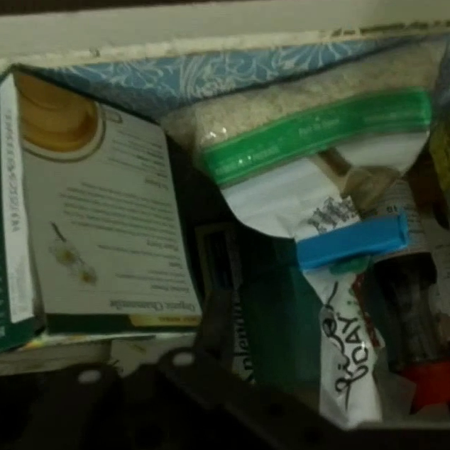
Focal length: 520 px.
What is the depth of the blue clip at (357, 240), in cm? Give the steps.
Actual size: about 5.3 cm
Endpoints: (296, 254), (407, 229)
Size in pixels = sqrt((407 - 296)^2 + (254 - 229)^2) = 114 px
Depth = focal length * actual size / size in pixels = 520 * 5.3 / 114 = 24.2 cm
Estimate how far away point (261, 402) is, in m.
0.09
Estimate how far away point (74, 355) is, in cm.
23.6
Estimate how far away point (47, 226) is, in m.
0.19
